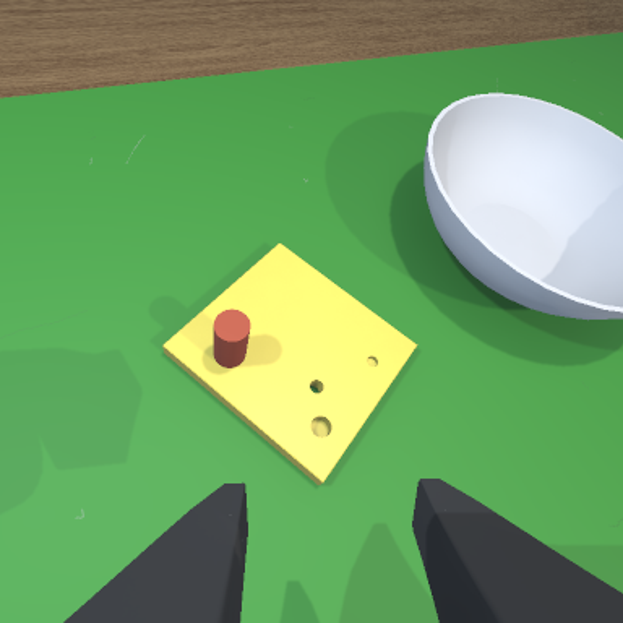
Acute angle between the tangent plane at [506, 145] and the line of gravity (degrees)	36
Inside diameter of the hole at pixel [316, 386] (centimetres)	0.7
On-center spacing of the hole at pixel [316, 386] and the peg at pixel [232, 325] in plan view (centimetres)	4.8
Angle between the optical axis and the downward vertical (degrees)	32
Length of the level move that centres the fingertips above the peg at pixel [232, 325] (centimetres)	8.2
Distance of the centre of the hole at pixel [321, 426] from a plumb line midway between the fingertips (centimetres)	4.7
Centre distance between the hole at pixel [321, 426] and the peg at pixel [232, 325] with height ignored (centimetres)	5.9
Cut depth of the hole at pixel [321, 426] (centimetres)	0.7
